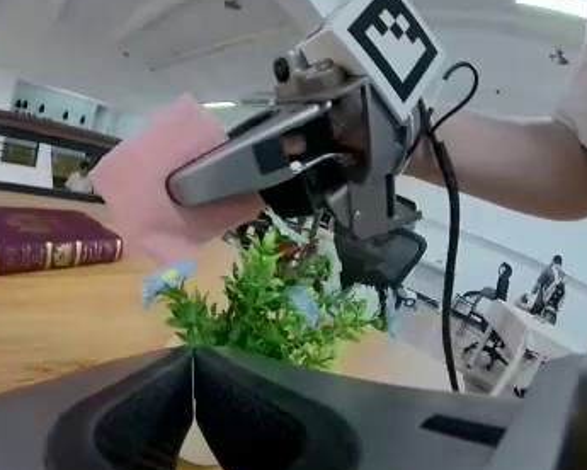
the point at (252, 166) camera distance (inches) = 5.5
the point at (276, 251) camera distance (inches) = 6.1
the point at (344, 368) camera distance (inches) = 14.7
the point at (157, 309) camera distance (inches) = 11.7
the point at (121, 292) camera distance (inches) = 11.4
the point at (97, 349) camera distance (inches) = 7.2
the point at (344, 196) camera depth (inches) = 7.1
